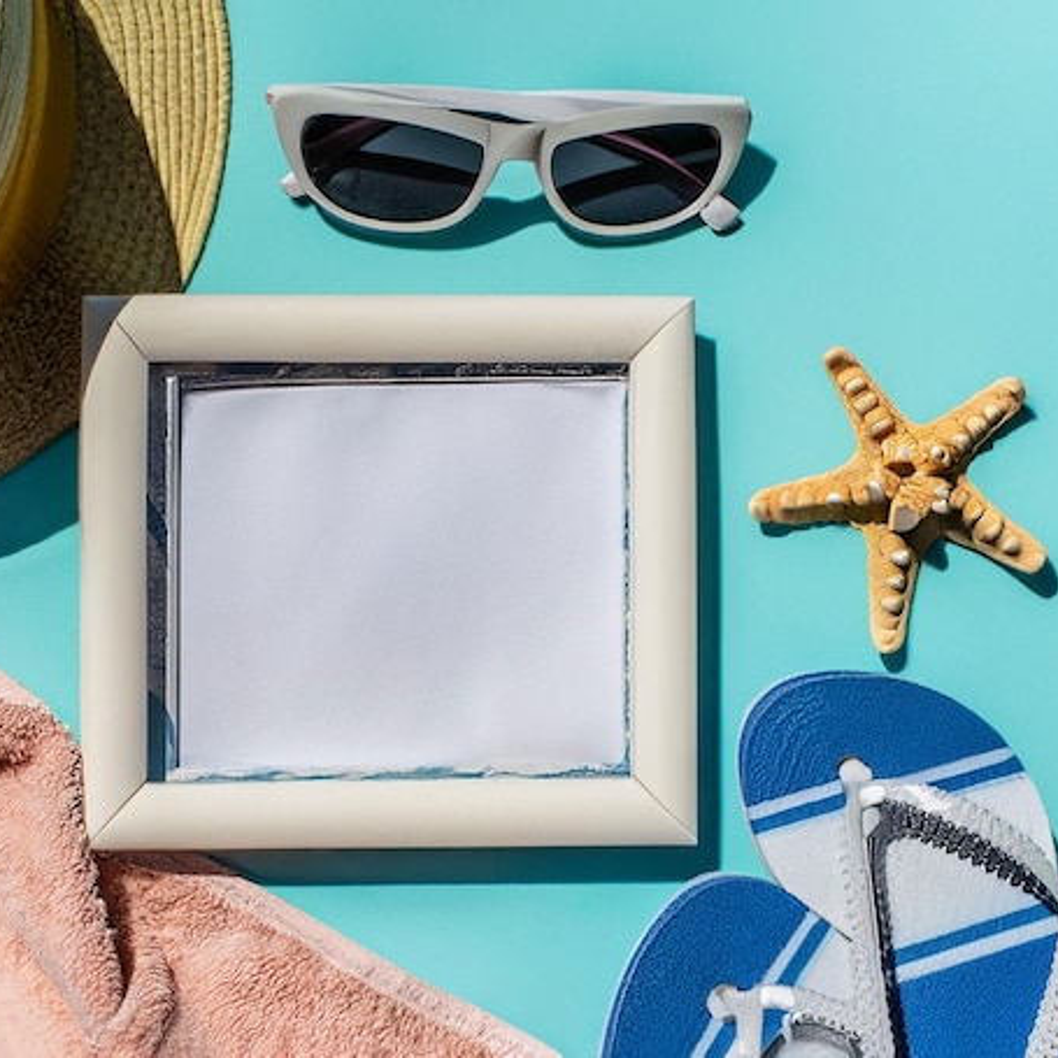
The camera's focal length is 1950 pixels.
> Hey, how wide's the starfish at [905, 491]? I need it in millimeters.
91 mm
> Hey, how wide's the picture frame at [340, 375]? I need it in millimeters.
186 mm
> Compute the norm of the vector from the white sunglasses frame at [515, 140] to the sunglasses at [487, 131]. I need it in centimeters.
0.9 cm
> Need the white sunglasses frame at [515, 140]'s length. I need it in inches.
5.5 in
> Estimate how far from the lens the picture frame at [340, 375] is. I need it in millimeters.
599 mm
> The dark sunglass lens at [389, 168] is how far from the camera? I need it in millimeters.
597 mm
